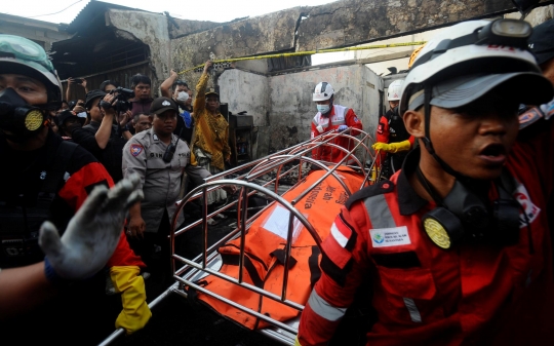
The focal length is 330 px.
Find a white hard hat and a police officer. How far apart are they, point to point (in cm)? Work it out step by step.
White hard hat: at (474, 65), depth ≈ 66.0 cm
Police officer: at (158, 182), depth ≈ 178.6 cm
Offset in the image plane ≈ 105.4 cm
Depth offset = 178.6 - 66.0 = 112.6 cm
Distance = sqrt(offset in the image plane^2 + depth offset^2) = sqrt(105.4^2 + 112.6^2) = 154.2 cm
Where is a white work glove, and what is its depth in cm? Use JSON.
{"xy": [89, 232], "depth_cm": 59.5}
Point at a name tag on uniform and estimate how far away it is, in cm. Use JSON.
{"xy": [390, 236], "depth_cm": 72.9}
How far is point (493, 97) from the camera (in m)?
0.647
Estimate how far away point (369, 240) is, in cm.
74.9
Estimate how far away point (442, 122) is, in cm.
67.7
